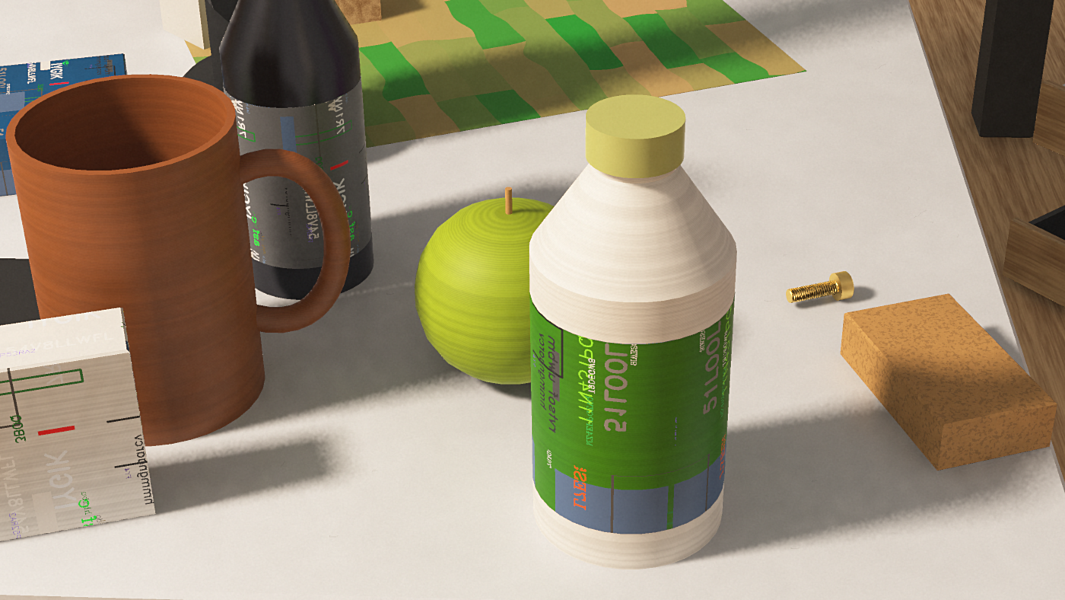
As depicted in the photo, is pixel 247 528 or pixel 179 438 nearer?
pixel 247 528

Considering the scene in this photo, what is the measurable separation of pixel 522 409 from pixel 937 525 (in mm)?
157

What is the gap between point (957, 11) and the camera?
298.0 centimetres

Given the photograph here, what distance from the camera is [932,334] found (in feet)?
2.163

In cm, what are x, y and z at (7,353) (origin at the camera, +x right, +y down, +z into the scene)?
(-16.9, 1.7, 56.9)

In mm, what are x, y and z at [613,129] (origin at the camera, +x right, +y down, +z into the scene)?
(24, -50, 521)

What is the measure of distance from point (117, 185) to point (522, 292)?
0.478ft

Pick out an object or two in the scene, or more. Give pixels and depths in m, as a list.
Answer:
- box (947, 381): 0.633 m
- bolt (832, 287): 0.713 m

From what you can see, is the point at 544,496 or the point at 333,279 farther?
the point at 333,279

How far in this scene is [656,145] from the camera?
0.517 metres

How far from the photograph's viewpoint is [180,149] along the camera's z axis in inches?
25.92

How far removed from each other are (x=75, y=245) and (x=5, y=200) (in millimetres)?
220

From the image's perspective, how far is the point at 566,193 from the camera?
546 millimetres

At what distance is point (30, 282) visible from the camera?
72.2 centimetres

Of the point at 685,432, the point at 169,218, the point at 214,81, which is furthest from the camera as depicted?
the point at 214,81

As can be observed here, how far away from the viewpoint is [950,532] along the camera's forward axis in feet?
1.947

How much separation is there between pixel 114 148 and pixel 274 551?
0.561 feet

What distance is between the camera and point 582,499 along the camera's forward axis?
0.569 metres
